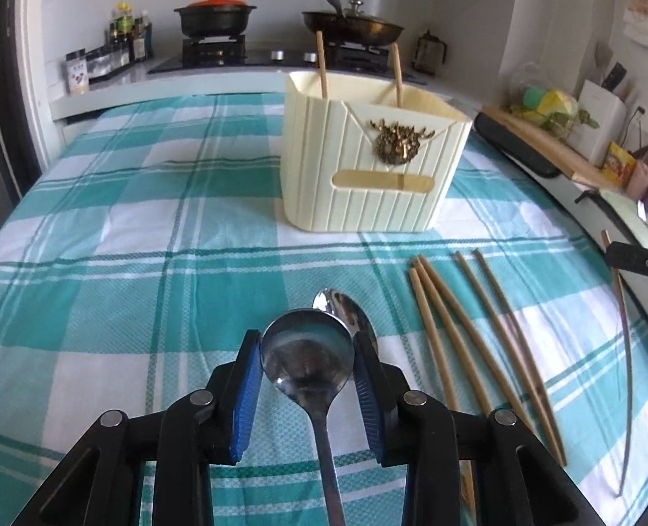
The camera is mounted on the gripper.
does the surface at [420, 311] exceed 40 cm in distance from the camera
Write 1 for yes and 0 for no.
0
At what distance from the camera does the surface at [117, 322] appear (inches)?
6.8 in
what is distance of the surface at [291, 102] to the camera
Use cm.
21.8 cm
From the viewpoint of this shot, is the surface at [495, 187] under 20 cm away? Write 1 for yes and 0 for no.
0
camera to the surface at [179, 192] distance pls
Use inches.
11.1 in
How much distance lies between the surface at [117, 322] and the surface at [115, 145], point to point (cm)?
33.2 cm
